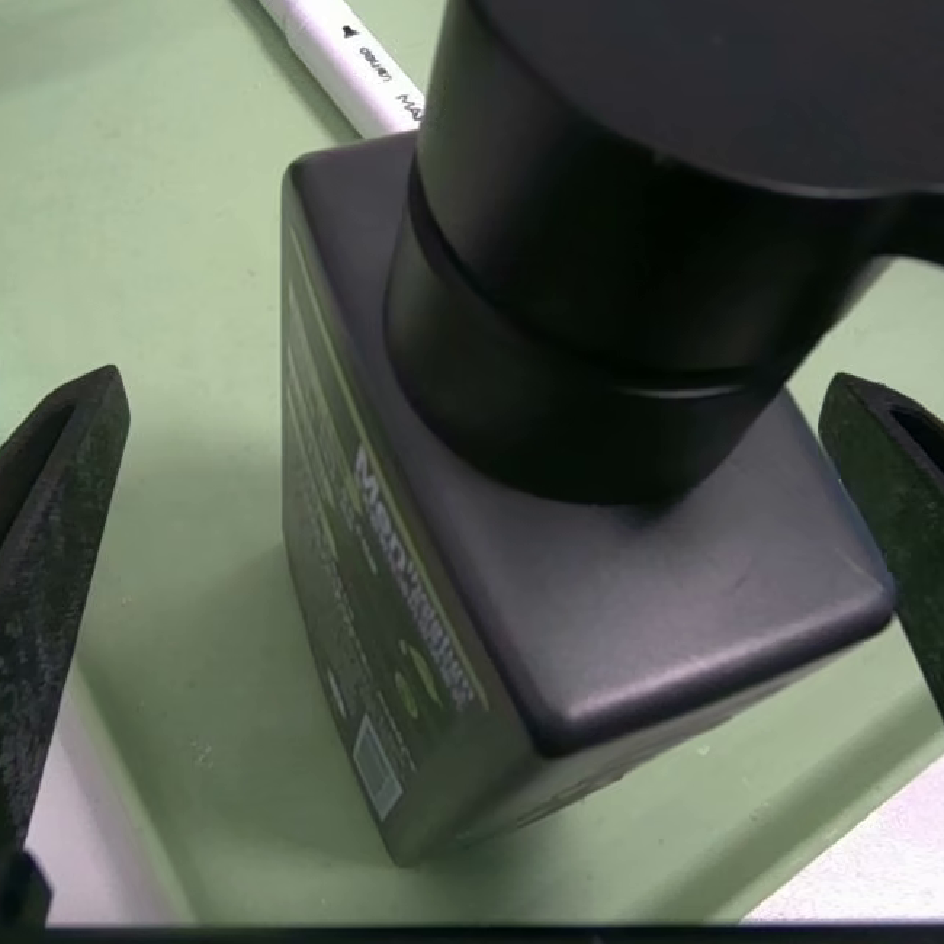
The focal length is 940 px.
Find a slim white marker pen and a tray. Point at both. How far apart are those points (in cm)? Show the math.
Slim white marker pen: at (376, 96), depth ≈ 21.5 cm
Tray: at (67, 103), depth ≈ 22.6 cm
Difference in the image plane ≈ 7.5 cm
Depth difference = 22.6 − 21.5 = 1.1 cm
Straight-line distance = √(difference in the image plane² + depth difference²) = √(7.5² + 1.1²) = 7.6 cm
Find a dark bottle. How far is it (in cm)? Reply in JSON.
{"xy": [738, 114], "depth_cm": 4.6}
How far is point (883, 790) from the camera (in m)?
0.16
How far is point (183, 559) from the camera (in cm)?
17.3
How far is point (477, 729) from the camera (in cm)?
7.5
